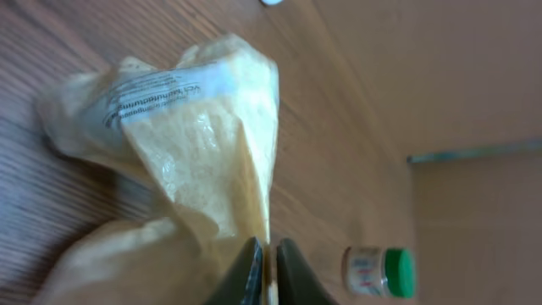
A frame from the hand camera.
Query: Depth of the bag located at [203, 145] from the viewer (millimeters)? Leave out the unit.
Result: 112
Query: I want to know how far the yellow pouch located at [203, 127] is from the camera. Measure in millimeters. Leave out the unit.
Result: 112
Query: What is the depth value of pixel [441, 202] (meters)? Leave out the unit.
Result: 0.753
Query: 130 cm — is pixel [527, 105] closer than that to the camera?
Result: yes
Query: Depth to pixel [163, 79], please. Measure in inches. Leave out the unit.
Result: 4.6
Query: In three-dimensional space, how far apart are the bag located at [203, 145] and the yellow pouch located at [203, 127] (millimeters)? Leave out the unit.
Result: 7
